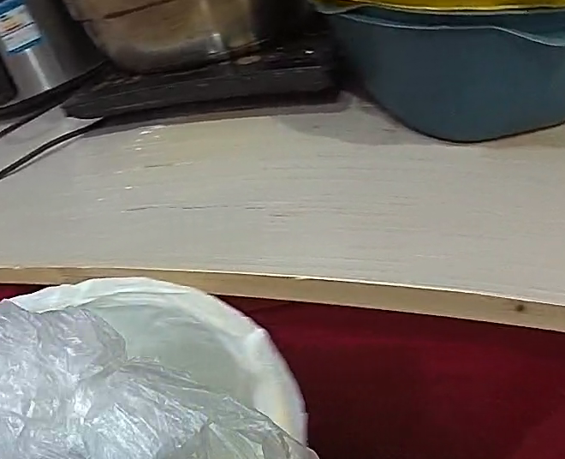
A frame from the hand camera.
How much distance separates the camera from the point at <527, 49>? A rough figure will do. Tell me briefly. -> That's 30 cm.
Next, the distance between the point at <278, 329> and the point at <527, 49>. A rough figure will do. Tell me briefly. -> It's about 24 cm.
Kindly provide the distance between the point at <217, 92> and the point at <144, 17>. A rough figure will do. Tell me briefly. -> Best guess: 10 cm.
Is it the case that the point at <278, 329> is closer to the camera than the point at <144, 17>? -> Yes
